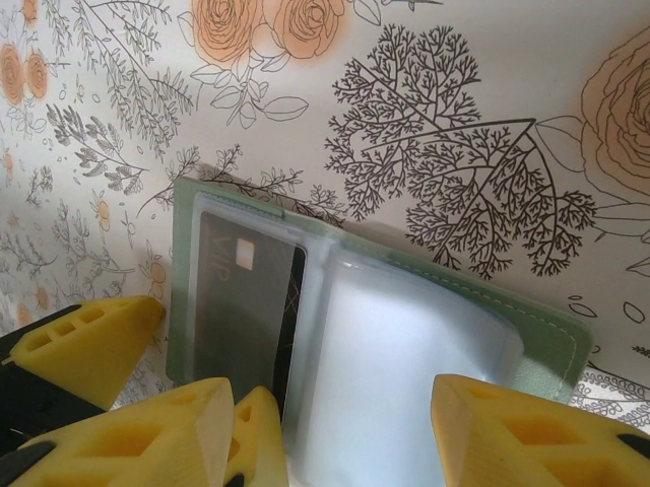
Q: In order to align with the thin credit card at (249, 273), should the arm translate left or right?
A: left
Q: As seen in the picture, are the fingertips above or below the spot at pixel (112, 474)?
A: above
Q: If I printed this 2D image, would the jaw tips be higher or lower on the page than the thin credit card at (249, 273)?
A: lower
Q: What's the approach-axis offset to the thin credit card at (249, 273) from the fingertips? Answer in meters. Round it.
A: approximately 0.06 meters
